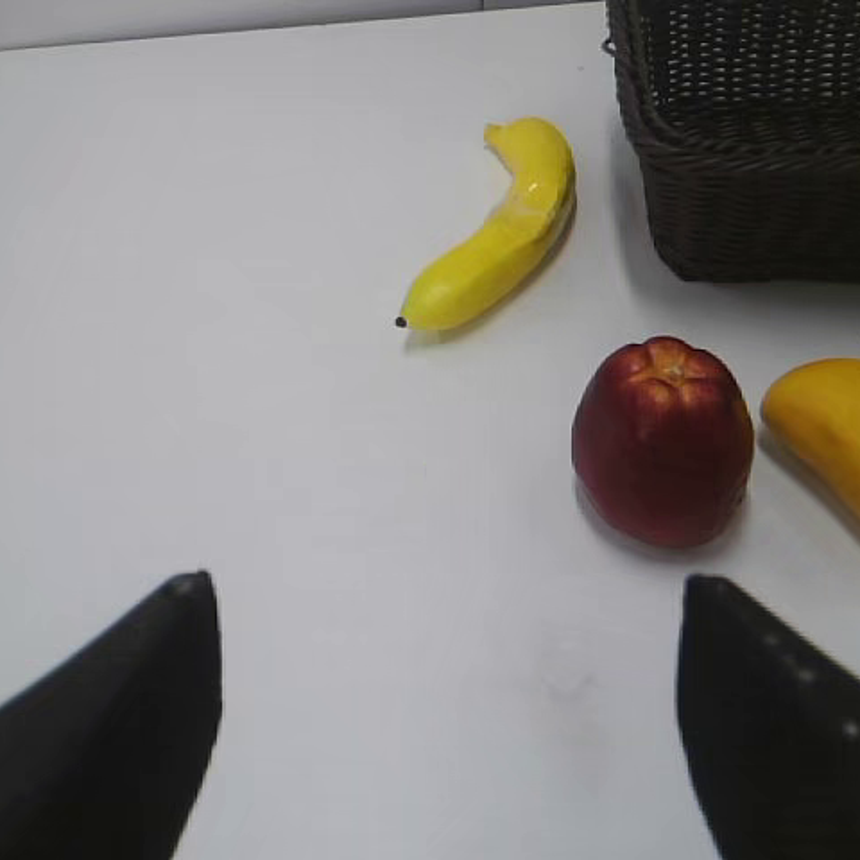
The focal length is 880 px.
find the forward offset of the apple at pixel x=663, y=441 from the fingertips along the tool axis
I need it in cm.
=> 19.3 centimetres in the pointing direction.
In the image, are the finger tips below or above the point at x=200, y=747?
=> In the image, the finger tips are above the point at x=200, y=747.
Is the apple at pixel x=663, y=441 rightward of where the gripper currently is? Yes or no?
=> Yes
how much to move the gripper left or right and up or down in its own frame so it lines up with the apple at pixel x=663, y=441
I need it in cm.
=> Shift 8.3 centimetres right and 5.6 centimetres down.
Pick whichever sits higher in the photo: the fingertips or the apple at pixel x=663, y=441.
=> In the photo, the apple at pixel x=663, y=441 appears higher than the fingertips.
